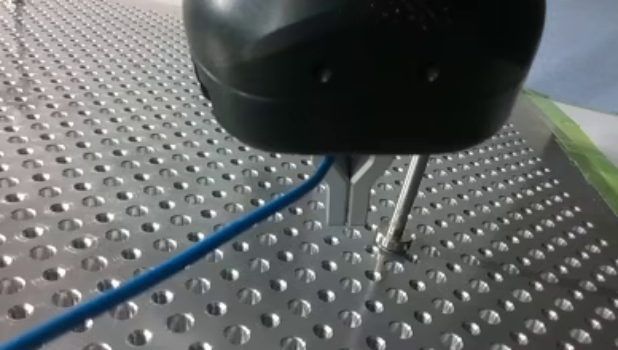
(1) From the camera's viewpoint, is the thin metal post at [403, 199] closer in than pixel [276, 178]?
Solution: Yes.
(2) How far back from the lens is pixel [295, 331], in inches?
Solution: That's 6.8 in.
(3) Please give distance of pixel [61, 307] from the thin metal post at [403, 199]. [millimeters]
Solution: ~145 mm
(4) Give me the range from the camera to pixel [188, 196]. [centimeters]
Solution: Maybe 24.1 cm.
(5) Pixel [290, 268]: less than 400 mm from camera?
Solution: Yes.
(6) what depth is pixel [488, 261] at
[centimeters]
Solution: Around 24.1 cm.
